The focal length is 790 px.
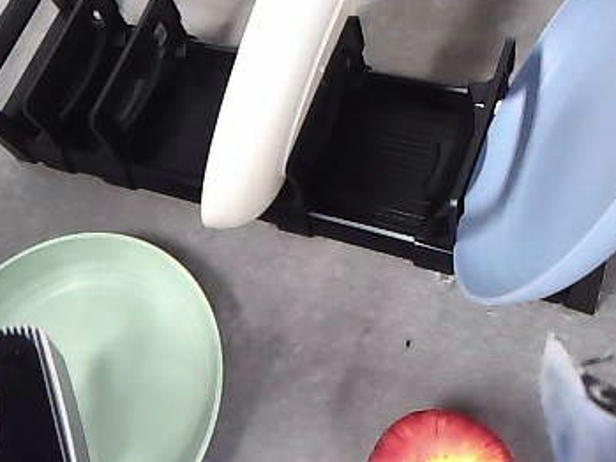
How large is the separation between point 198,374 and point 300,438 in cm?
7.3

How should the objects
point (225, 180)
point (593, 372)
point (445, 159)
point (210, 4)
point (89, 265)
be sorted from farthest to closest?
point (210, 4), point (89, 265), point (445, 159), point (593, 372), point (225, 180)

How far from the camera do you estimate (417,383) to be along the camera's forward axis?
0.435m

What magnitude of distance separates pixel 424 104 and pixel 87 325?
0.252m

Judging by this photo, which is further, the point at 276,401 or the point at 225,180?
the point at 276,401

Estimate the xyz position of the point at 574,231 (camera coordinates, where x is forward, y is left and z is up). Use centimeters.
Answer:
(33.7, -11.1, 0.0)

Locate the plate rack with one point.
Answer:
(101, 89)

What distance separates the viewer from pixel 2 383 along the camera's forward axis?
32.1cm

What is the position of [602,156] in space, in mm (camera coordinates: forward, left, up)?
(358, -130, 33)

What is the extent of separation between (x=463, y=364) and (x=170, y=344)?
17.3 cm

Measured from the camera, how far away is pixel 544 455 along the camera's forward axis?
15.97 inches

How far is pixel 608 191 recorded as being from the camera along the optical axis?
334 millimetres

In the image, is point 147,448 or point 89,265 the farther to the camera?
point 89,265

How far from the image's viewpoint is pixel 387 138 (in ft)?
1.618

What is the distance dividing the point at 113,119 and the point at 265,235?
0.391 feet

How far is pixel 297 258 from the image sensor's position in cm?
48.4

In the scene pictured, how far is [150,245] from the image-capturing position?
490 millimetres

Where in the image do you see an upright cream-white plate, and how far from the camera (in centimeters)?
(286, 32), 32.0 centimeters

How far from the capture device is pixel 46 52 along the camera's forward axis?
21.78 inches
